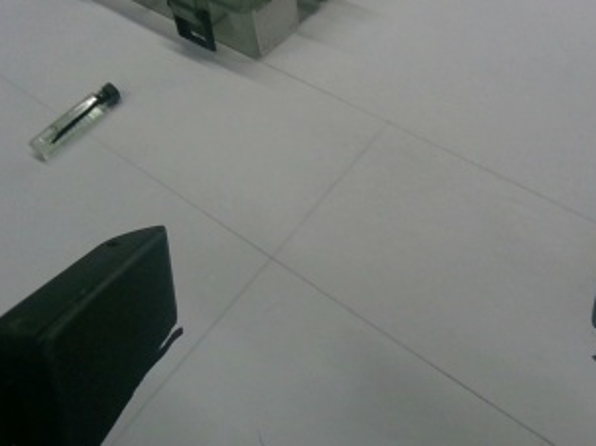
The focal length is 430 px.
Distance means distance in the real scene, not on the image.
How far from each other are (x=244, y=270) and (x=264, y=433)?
64 mm

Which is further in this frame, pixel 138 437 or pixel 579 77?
pixel 579 77

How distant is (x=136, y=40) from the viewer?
0.27 metres

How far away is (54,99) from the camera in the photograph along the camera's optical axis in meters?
0.25

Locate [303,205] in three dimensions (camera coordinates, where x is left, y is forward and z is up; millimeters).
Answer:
(-3, 199, 8)

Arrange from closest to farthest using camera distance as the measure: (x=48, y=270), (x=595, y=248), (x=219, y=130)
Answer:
(x=595, y=248)
(x=48, y=270)
(x=219, y=130)

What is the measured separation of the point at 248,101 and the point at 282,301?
0.12 meters

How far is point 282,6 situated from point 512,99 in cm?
13.5

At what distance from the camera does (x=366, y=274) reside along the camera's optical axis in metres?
0.18

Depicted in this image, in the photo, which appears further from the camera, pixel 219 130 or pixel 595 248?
pixel 219 130

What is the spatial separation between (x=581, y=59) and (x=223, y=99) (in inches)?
7.91

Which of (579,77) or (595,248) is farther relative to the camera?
(579,77)

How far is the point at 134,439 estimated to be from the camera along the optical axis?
159 millimetres

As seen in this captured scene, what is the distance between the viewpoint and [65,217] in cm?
21.1

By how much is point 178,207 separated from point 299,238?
2.40 inches

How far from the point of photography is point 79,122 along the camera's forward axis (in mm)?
237

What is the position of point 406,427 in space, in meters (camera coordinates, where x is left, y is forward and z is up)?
(-0.038, 0.147, -0.072)

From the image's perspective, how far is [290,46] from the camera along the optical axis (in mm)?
255

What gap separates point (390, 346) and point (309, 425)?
41 millimetres

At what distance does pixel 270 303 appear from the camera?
177mm

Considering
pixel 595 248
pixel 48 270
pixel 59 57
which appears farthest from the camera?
pixel 59 57

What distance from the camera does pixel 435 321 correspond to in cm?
16.4

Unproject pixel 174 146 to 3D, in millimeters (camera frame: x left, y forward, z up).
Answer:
(63, 226, 39)
